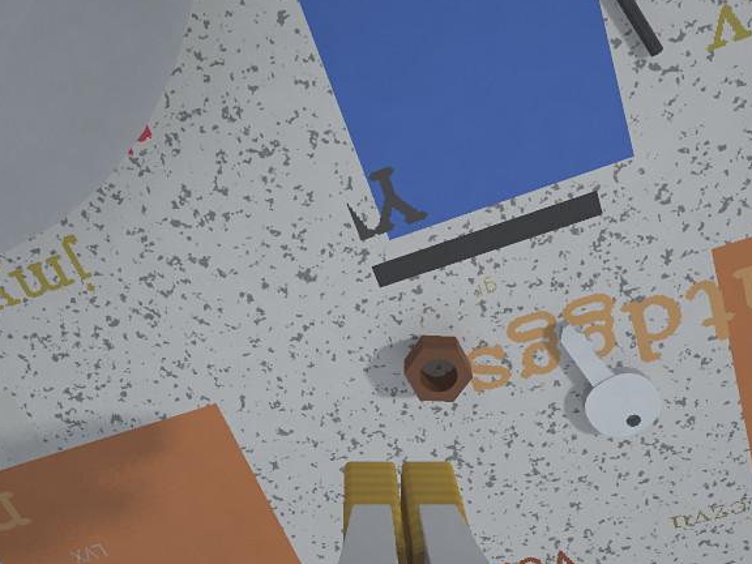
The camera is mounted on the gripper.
left or right of the jaws: the driver bit
Right!

Are you pointing at the nut at pixel <439, 384> closely enough that the miss is under 3 cm? Write 1 for yes and 0 for no.
1

Measured only along the gripper's pointing direction, how far away from the fingertips is the driver bit?
Something like 4.1 cm.

Please give the horizontal and the vertical move that line up the jaws with the spot at pixel <538, 560>.
Move 5.0 cm to the right and 6.6 cm down to align with the spot at pixel <538, 560>.

